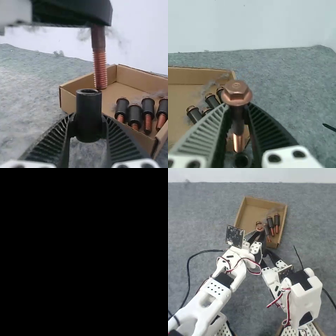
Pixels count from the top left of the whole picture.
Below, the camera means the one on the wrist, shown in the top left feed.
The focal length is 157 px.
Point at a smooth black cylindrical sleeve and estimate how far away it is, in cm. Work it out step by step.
Location: (88, 111)
Endpoints: (87, 89), (88, 142)
Apparent size = √((88 − 87)² + (142 − 89)²) = 53 px
True size ≈ 3.8 cm
Depth = focal length × true size ÷ apparent size = 157 × 3.8 ÷ 53 = 11.3 cm
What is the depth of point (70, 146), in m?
0.19
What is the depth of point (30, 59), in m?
0.48
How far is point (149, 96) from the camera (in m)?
0.29
